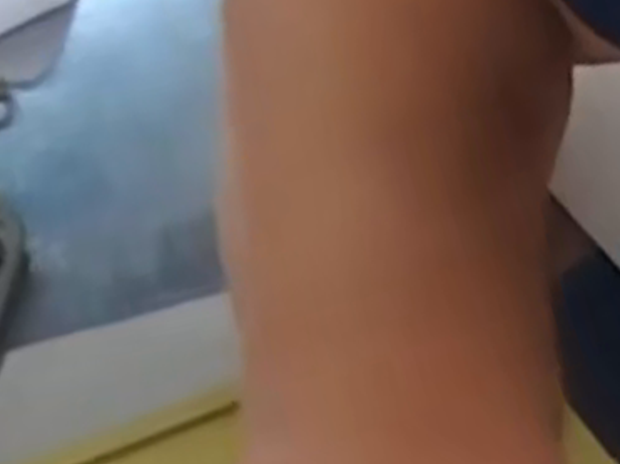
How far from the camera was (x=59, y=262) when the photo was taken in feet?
1.224

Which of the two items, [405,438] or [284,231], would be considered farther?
[284,231]

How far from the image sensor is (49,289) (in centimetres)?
36.4

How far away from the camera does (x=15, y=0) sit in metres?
0.451

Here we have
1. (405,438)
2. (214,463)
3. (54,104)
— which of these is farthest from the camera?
(54,104)

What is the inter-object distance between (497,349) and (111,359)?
4.97 inches

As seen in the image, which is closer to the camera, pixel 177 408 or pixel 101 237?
pixel 177 408

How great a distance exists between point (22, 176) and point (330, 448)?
19.0cm

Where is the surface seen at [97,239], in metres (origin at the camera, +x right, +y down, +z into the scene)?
(-0.065, 0.002, 0.380)

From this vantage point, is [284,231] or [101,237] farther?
[101,237]

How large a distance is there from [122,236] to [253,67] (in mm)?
85

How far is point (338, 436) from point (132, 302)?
139 millimetres

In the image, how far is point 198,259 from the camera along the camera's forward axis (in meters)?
0.381

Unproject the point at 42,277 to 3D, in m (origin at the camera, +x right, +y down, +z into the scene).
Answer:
(-0.079, 0.014, 0.367)

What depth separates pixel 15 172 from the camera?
0.392 m

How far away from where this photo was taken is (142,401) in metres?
0.332

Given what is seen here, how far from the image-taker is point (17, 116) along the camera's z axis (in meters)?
0.414

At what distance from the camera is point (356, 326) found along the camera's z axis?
0.832 ft

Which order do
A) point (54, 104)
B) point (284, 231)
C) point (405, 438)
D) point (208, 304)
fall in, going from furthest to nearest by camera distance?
point (54, 104) → point (208, 304) → point (284, 231) → point (405, 438)

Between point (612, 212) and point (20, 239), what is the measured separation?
19.3 cm

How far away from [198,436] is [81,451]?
0.031m

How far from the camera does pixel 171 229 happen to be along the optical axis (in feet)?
1.271

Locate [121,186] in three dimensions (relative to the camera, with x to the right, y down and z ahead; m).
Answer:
(-0.060, -0.015, 0.394)
